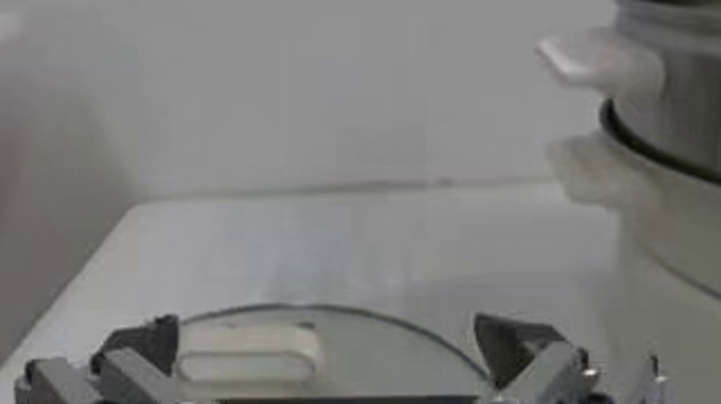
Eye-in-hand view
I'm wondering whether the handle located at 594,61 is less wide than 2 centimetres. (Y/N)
N
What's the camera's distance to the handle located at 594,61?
35.6 centimetres
